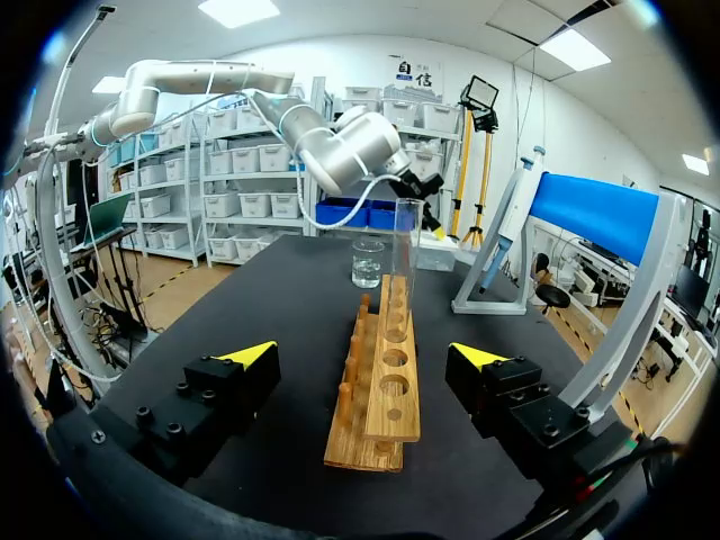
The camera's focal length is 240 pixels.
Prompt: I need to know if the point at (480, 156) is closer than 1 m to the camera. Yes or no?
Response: no

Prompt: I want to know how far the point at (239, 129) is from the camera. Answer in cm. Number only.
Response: 167.4

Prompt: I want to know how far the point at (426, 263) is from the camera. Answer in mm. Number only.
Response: 578

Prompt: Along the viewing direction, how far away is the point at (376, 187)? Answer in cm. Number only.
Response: 232.1

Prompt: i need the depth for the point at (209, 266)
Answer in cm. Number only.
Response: 218.5

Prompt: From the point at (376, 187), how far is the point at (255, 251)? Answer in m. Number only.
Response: 1.335

